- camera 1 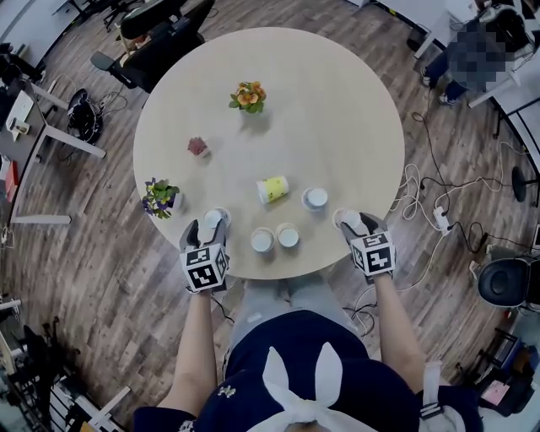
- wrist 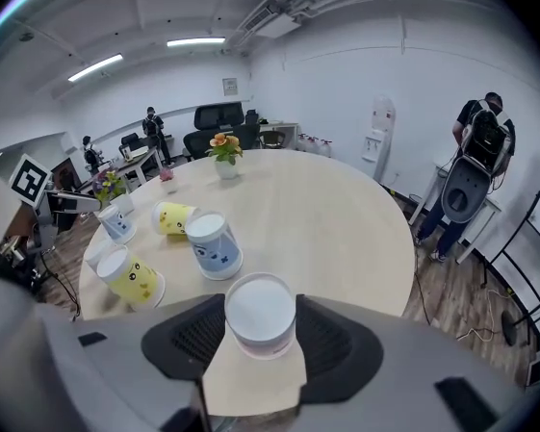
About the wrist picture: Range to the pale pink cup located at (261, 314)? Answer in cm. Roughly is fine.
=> 9
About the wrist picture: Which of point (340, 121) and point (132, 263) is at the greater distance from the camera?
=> point (340, 121)
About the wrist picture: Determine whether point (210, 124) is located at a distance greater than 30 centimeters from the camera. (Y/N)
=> Y
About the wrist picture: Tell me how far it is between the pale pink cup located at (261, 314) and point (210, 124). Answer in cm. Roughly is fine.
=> 106
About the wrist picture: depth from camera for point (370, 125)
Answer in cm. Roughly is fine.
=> 174
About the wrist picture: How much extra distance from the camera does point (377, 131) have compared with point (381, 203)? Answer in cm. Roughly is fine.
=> 127
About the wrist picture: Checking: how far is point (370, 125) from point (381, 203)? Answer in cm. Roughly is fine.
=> 225
